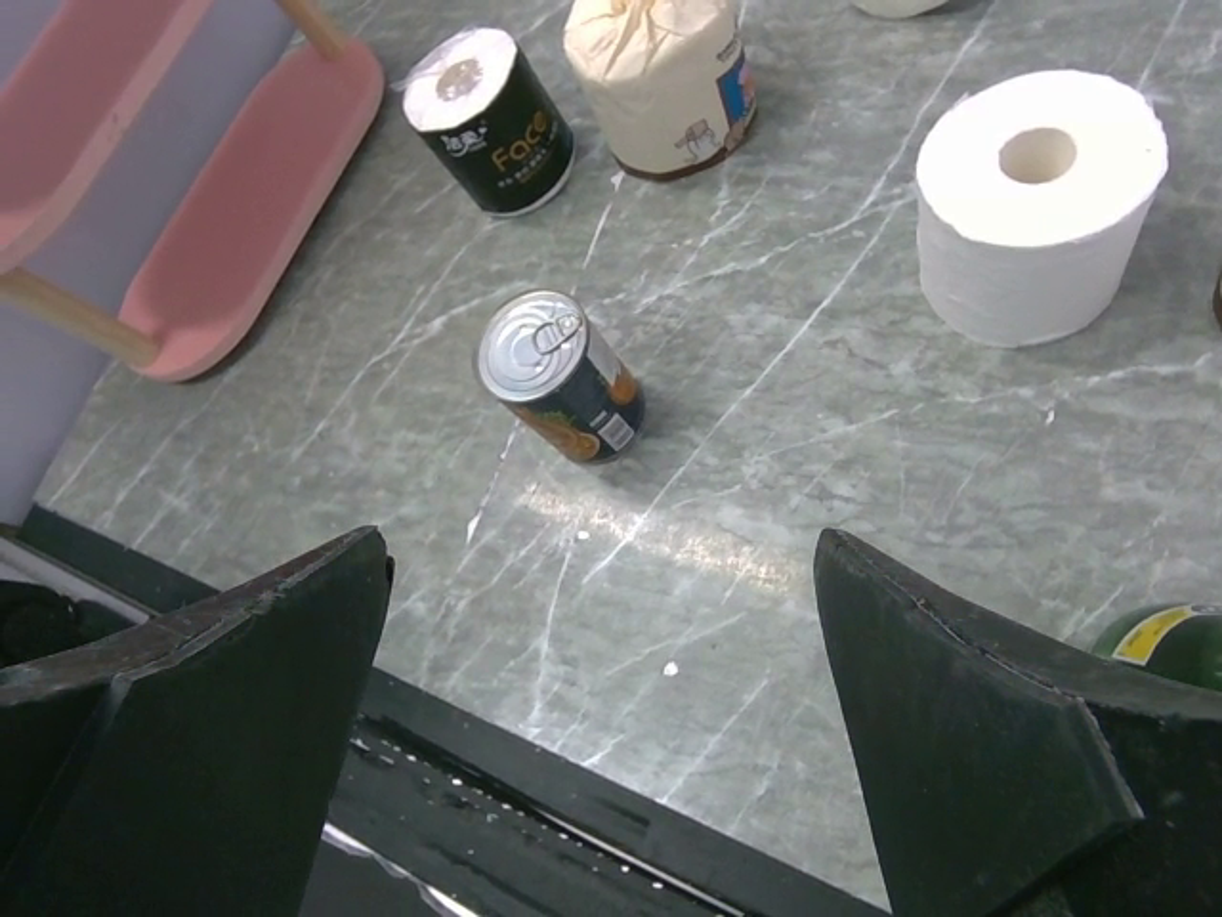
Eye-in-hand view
the tin can @ (545,362) real width - 67 mm
length estimate for the tin can @ (545,362) - 123 mm
the tin can @ (545,362) ↔ the green bottle @ (1173,640) distance - 318 mm
the white paper towel roll @ (1041,170) length estimate - 143 mm
